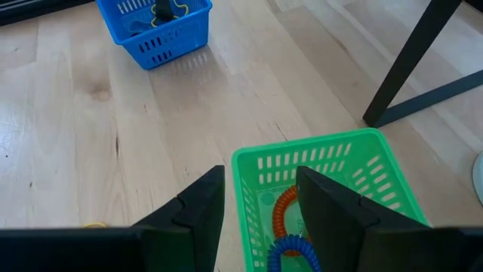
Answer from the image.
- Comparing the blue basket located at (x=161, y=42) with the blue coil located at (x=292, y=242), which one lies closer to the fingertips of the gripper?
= blue coil
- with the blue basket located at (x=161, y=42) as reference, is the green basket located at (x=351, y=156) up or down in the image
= down
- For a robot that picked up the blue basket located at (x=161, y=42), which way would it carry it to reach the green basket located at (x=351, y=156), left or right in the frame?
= right
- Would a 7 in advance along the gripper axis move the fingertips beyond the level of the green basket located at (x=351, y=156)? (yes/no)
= yes
